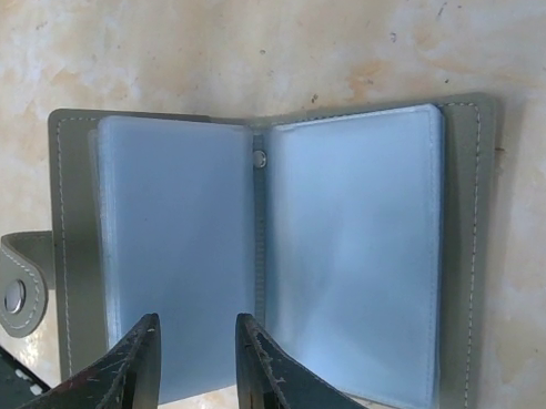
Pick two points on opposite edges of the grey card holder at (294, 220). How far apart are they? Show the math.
Real size ~ 13.9 cm
Opposite edges: (52, 231), (483, 257)
Size in the image = sqrt((483 - 52)**2 + (257 - 231)**2) = 432 px
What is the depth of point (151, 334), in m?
0.123
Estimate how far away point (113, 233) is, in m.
0.149
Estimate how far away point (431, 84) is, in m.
0.150
